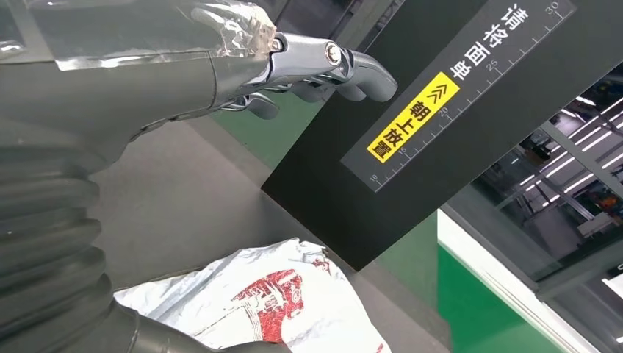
<question>Distance, the parcel at pixel (278, 308) to the point at (274, 308) in millimetres?</question>
<answer>Around 3 millimeters.</answer>
<question>distance camera the point at (127, 297)
Use millimetres.</question>
<answer>It's roughly 190 millimeters from the lens.</answer>
<question>the depth at the parcel at pixel (278, 308) in millimetres?</question>
<answer>216 millimeters from the camera.</answer>
